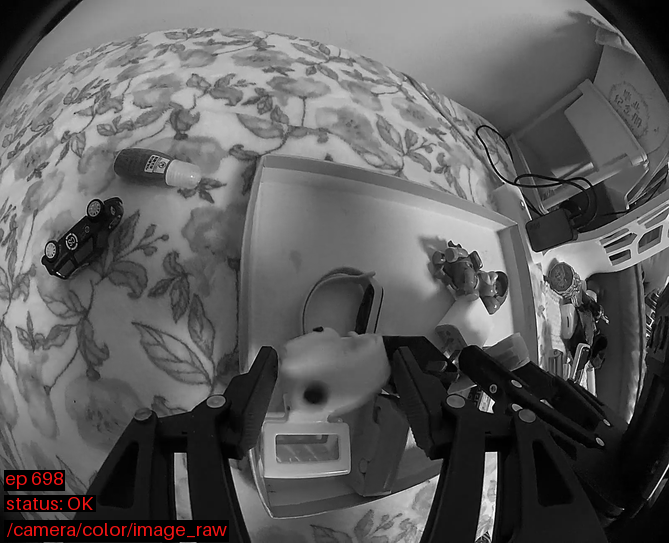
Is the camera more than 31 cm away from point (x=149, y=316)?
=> No
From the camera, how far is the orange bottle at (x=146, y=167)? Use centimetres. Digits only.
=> 13.0
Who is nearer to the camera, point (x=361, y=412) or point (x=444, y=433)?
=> point (x=444, y=433)
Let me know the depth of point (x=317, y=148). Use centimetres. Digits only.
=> 19.6
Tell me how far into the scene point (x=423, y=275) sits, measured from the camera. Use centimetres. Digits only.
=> 20.8
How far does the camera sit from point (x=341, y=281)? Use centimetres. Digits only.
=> 17.4
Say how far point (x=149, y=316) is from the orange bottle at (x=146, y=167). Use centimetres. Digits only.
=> 10.4
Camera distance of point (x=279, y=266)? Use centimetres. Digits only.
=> 16.6
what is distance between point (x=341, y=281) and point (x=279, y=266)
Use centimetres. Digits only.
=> 4.3
